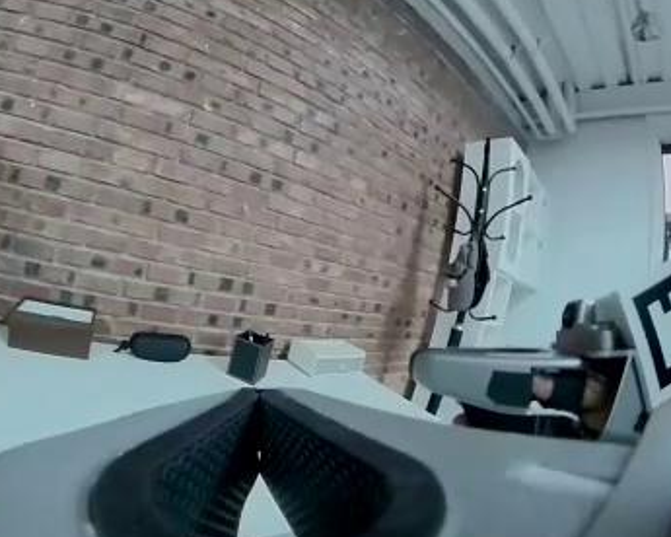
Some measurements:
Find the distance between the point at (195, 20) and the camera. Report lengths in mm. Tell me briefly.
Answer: The z-distance from the camera to the point at (195, 20) is 648 millimeters.
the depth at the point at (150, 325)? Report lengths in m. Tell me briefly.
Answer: The distance from the camera to the point at (150, 325) is 0.72 meters.
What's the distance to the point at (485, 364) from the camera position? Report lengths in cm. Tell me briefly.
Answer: The range from the camera to the point at (485, 364) is 17 centimeters.
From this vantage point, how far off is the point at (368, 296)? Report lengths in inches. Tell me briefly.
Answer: The depth of the point at (368, 296) is 51 inches.
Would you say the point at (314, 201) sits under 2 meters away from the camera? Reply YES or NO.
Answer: YES.
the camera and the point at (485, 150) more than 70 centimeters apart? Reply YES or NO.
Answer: YES.
